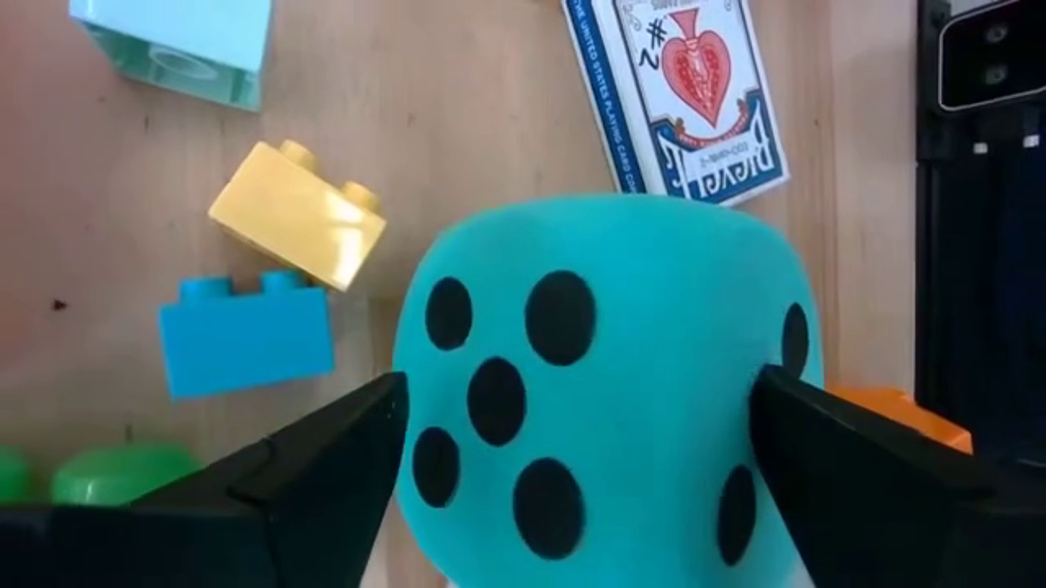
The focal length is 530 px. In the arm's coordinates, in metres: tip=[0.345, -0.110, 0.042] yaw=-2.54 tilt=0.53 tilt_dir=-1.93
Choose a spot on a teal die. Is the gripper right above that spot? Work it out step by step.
Teal die: at (605, 309)
Spot straight below the gripper: (576, 390)
Offset right in the image ≈ -0.006 m, ignoring height (the point only appears right of the landing spot because of the viewpoint)
Offset up in the image ≈ 0.019 m
Image right, in the arm's axes = (cos(yaw), sin(yaw)) = (cos(-2.54), sin(-2.54)) = (-0.824, -0.566)
Image up, in the arm's axes = (-sin(yaw), cos(yaw)) = (0.566, -0.824)
Move = offset right × image right + offset up × image up = -0.006 × (-0.824, -0.566) + 0.019 × (0.566, -0.824) = (0.016, -0.012) m
Goal = tip + move = (0.345, -0.110) + (0.016, -0.012) = (0.361, -0.122) m
Length of the move = √(0.016² + (-0.012)²) = 0.02000 m
Lined up (within 0.02 m)? 0.02000 ≥ 0.02, so no
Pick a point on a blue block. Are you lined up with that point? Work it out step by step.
Blue block: at (249, 340)
Spot straight below the gripper: (576, 390)
Offset right in the image ≈ -0.061 m
Offset up in the image ≈ 0.010 m
Image right, in the arm's axes = (cos(yaw), sin(yaw)) = (cos(-2.54), sin(-2.54)) = (-0.824, -0.566)
Image up, in the arm's axes = (-sin(yaw), cos(yaw)) = (0.566, -0.824)
Move = offset right × image right + offset up × image up = -0.061 × (-0.824, -0.566) + 0.010 × (0.566, -0.824) = (0.056, 0.026) m
Goal = tip + move = (0.345, -0.110) + (0.056, 0.026) = (0.401, -0.084) m
Length of the move = √(0.056² + 0.026²) = 0.062 m
Lined up (within 0.02 m)? 0.062 ≥ 0.02, so no
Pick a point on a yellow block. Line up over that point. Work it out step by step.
Yellow block: at (314, 222)
Spot straight below the gripper: (576, 390)
Offset right in the image ≈ -0.048 m
Offset up in the image ≈ 0.036 m
Image right, in the arm's axes = (cos(yaw), sin(yaw)) = (cos(-2.54), sin(-2.54)) = (-0.824, -0.566)
Image up, in the arm's axes = (-sin(yaw), cos(yaw)) = (0.566, -0.824)
Move = offset right × image right + offset up × image up = -0.048 × (-0.824, -0.566) + 0.036 × (0.566, -0.824) = (0.060, -0.002) m
Goal = tip + move = (0.345, -0.110) + (0.060, -0.002) = (0.405, -0.112) m
Length of the move = √(0.060² + (-0.002)²) = 0.060 m
Already lined up (within 0.02 m)? 0.060 ≥ 0.02, so no
